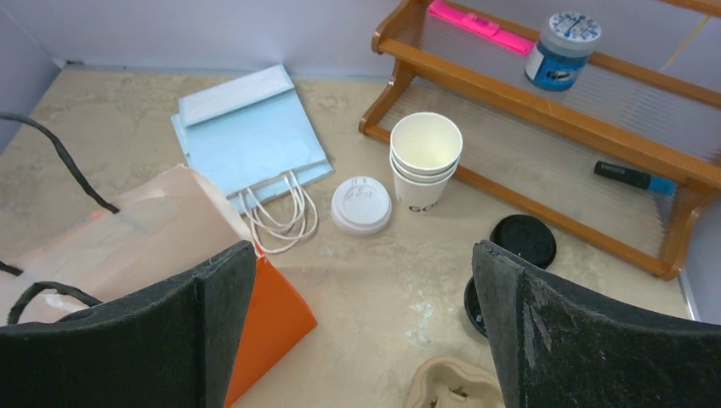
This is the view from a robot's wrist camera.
Operator: Along the viewing direction, how far away is the spot at pixel (674, 201)?
Robot: approx. 54.5 centimetres
Operator: Is the spot at pixel (99, 85) less than 34 centimetres from the camera?
Robot: no
Operator: I want to know how far the spot at pixel (106, 207) is from the camera.
Robot: approx. 27.6 centimetres
Operator: So how far away from us is the spot at pixel (255, 182) in this picture?
Robot: approx. 57.6 centimetres
Operator: Report the point-to-point distance between the spot at pixel (674, 201) and the spot at pixel (255, 182).
Robot: approx. 63.5 centimetres
Operator: Find the distance between the spot at pixel (688, 293) and the camera.
Robot: approx. 48.9 centimetres
